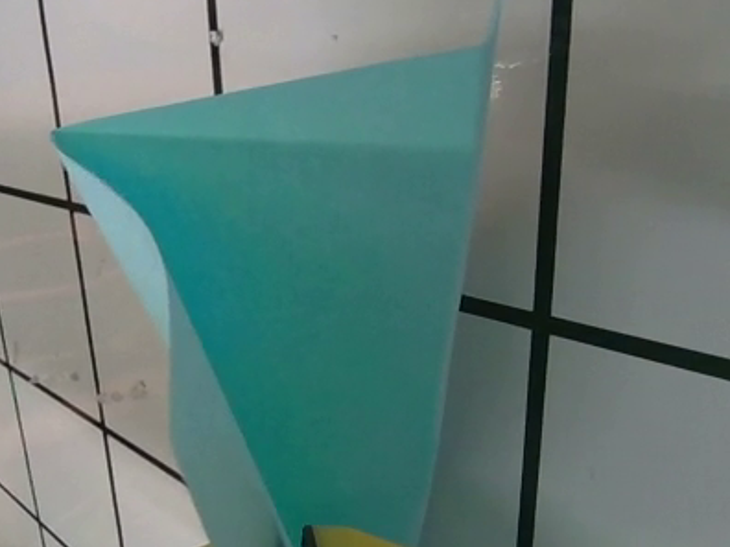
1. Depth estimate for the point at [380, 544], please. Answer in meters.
Maybe 0.082m.
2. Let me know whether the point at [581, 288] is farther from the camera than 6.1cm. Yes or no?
yes
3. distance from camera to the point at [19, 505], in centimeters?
Approximately 42.0cm.
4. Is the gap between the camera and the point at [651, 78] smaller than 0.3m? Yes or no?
yes
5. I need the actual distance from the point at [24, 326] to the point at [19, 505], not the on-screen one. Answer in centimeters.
Around 14.7cm, point to point.
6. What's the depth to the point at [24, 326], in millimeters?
342mm, roughly.
